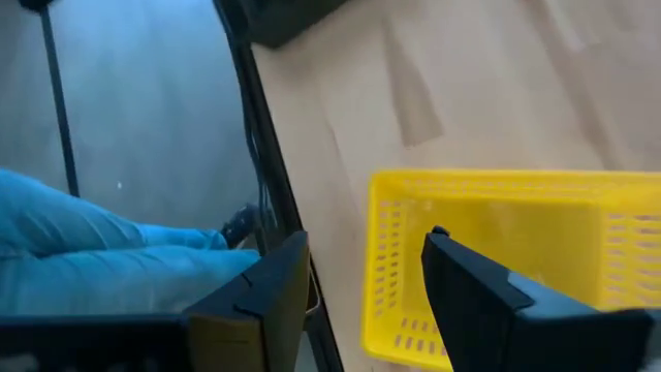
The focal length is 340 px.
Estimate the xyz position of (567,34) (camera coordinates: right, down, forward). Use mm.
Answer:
(158, -104, 226)

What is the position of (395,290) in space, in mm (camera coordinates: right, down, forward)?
(43, 75, 242)

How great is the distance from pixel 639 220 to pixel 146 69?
5.206ft

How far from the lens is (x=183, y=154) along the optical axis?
1.247 m

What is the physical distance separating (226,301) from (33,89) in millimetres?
2247

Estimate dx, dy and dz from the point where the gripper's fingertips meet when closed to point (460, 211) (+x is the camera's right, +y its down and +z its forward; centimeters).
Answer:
(7.9, -0.1, 13.1)

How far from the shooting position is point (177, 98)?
50.23 inches

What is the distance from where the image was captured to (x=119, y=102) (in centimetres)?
140.7

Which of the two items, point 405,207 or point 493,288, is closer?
point 493,288

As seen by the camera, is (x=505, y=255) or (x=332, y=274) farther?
(x=332, y=274)

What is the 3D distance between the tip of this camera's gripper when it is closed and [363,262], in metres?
0.161

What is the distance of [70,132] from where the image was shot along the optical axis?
1.509m

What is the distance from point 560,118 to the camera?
224mm

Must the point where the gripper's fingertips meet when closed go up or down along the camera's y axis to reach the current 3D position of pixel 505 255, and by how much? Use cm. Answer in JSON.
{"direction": "down", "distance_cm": 2.8}

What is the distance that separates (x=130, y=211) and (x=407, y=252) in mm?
1390

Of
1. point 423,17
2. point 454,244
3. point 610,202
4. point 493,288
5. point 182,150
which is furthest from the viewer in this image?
point 182,150

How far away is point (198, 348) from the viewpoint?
0.036 meters

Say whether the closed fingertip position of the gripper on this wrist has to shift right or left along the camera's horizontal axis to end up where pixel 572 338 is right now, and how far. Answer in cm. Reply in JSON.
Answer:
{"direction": "right", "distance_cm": 2.3}

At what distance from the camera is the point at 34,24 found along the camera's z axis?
1.701 m

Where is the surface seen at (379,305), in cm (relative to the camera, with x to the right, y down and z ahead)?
(2.9, 7.7, 21.8)

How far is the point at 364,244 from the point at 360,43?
0.540 ft

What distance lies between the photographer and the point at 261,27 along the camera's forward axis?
0.917ft

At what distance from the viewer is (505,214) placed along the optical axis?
9.07 inches

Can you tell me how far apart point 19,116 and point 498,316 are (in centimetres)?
233.7

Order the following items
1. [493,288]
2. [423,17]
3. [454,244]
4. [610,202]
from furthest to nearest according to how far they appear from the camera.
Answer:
1. [423,17]
2. [610,202]
3. [454,244]
4. [493,288]

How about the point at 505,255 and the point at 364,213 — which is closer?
the point at 505,255

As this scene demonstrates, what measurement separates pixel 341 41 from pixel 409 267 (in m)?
0.193
